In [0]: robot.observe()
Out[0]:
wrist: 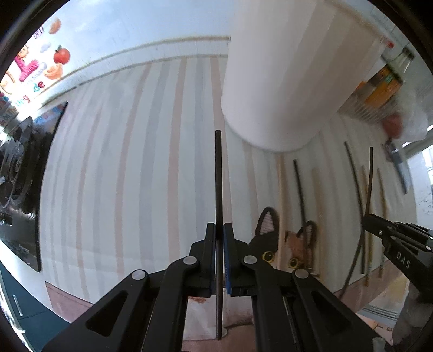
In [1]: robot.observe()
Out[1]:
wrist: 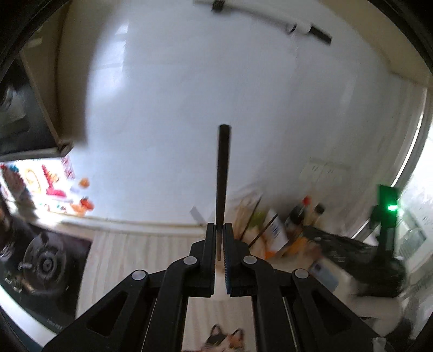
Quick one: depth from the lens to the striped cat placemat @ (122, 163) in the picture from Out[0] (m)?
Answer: 0.236 m
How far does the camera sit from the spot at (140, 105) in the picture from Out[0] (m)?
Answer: 0.266 m
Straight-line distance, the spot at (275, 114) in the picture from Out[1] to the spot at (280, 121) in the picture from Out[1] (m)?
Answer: 0.026 m
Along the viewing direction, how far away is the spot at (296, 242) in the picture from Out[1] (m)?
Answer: 0.486 m
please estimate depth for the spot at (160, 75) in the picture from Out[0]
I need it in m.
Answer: 0.287 m
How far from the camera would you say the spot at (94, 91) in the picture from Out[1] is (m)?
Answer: 0.246 m
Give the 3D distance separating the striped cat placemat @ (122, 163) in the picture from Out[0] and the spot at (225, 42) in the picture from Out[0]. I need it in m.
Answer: 0.320 m
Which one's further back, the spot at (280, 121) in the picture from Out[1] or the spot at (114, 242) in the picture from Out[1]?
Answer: the spot at (114, 242) in the picture from Out[1]
